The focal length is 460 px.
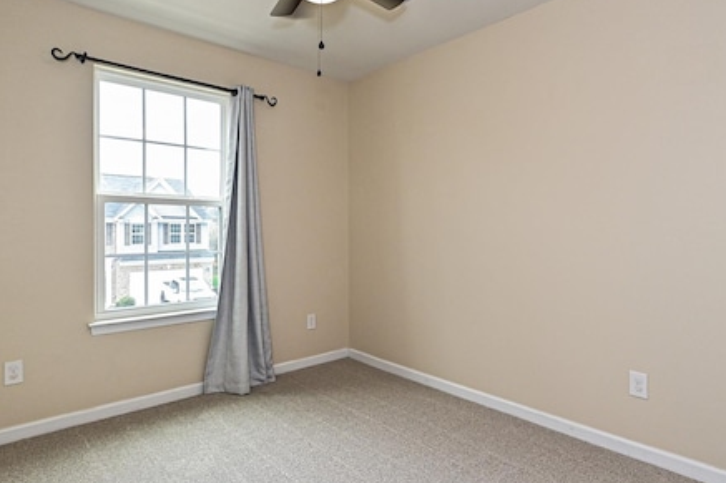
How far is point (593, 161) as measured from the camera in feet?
8.19

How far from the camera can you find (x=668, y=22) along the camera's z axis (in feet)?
7.28

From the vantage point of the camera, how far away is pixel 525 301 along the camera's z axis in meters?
2.83

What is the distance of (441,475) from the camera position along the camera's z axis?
7.18ft

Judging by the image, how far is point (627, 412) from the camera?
2369mm

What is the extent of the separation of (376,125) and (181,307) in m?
2.08

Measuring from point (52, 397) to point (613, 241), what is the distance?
3.26 m

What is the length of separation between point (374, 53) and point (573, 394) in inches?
105

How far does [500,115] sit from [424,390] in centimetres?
197

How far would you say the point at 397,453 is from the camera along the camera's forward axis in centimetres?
240

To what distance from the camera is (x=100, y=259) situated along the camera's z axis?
9.51 ft

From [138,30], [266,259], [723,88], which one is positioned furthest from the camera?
[266,259]

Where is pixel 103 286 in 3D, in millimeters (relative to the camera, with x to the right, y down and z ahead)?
(-1612, 283, 2914)

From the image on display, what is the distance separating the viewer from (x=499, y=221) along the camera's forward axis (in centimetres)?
297

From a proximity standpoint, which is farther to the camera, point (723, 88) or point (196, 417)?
point (196, 417)

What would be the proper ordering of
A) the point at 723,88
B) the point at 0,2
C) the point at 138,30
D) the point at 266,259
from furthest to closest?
the point at 266,259
the point at 138,30
the point at 0,2
the point at 723,88

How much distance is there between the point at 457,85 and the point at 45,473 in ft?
10.6

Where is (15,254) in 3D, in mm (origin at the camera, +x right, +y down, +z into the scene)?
(-1916, 76, 2595)

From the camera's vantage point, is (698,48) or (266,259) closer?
(698,48)

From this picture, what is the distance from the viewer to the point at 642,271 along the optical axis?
2317mm

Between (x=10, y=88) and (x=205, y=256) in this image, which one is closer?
(x=10, y=88)

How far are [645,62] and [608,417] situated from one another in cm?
184

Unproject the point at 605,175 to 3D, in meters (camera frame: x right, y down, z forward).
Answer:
(1.29, -0.35, 2.45)
